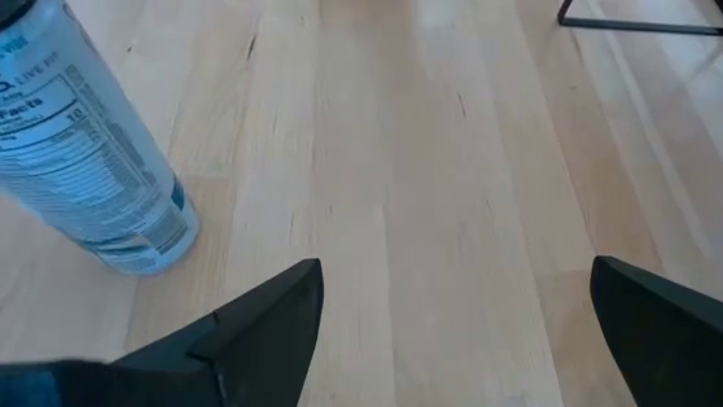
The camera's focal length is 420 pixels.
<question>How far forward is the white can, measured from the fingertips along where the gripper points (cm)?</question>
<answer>About 5.8 cm along the axis.</answer>
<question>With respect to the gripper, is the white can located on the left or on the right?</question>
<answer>Left, that's it.</answer>
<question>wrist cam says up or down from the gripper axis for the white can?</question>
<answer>That's a move up.</answer>
